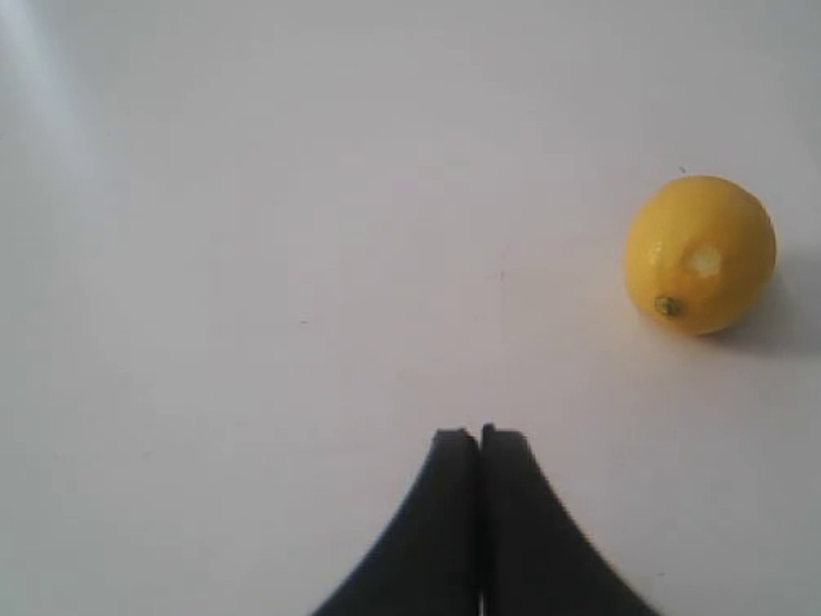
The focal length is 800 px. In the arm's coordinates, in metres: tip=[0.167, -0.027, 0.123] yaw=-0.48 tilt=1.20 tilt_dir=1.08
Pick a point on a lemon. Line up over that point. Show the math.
Lemon: pixel (699, 254)
Spot straight below the gripper: below the image
Offset right in the image ≈ 0.083 m
Offset up in the image ≈ 0.149 m
Image right, in the arm's axes = (cos(yaw), sin(yaw)) = (cos(-0.48), sin(-0.48)) = (0.887, -0.462)
Image up, in the arm's axes = (-sin(yaw), cos(yaw)) = (0.462, 0.887)
Move = offset right × image right + offset up × image up = 0.083 × (0.887, -0.462) + 0.149 × (0.462, 0.887) = (0.142, 0.094) m
Goal = tip + move = (0.167, -0.027) + (0.142, 0.094) = (0.309, 0.067) m
Length of the move = √(0.142² + 0.094²) = 0.170 m
Already lined up (within 0.02 m)? 0.170 ≥ 0.02, so no
